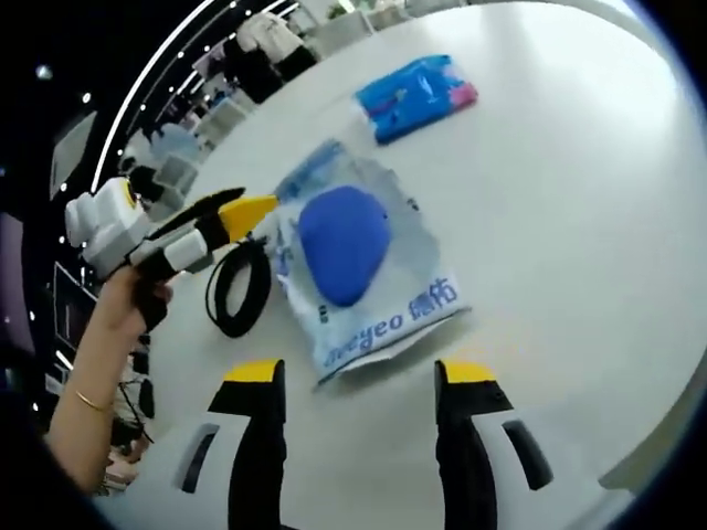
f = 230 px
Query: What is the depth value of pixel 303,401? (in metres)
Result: 0.147
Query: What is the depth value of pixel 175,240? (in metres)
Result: 0.144
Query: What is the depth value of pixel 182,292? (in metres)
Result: 0.352
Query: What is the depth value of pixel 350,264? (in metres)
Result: 0.164
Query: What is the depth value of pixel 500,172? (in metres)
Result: 0.143
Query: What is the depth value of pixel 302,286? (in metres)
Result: 0.188
